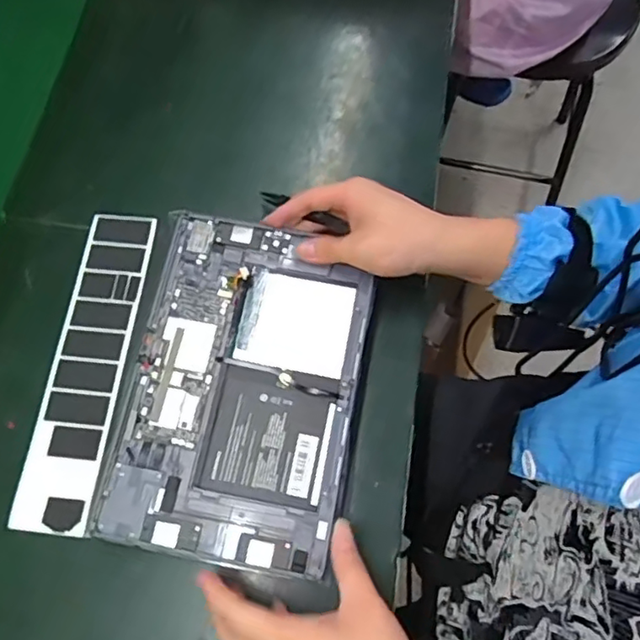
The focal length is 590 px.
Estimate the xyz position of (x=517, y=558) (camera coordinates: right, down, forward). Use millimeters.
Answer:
(135, 163, 403)

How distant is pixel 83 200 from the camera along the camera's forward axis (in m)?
0.542

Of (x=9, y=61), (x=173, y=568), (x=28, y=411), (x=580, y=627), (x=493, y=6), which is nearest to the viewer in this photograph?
(x=580, y=627)

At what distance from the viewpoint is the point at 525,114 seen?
4.675ft

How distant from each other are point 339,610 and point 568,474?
158 millimetres

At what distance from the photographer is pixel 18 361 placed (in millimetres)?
484

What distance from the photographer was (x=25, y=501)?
0.446 meters

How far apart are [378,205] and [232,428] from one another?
198 millimetres

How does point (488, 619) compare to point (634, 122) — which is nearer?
point (488, 619)

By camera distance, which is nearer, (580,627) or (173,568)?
(580,627)

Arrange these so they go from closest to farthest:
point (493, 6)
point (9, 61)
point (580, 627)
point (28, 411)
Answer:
point (580, 627) → point (28, 411) → point (9, 61) → point (493, 6)

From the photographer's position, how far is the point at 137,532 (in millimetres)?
412

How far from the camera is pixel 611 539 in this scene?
306 millimetres

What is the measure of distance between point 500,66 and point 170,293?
722 mm

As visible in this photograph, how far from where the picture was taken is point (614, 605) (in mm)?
293

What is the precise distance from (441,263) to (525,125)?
3.823ft

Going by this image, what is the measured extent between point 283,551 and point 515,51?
835 mm

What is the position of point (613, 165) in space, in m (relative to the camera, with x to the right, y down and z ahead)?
(0.766, -0.403, 1.544)

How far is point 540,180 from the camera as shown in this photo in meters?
1.221

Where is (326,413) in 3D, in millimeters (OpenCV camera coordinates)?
(5, 69, 436)

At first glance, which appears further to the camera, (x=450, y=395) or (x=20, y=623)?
(x=450, y=395)

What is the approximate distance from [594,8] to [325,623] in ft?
3.055

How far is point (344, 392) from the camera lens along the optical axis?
0.442 m
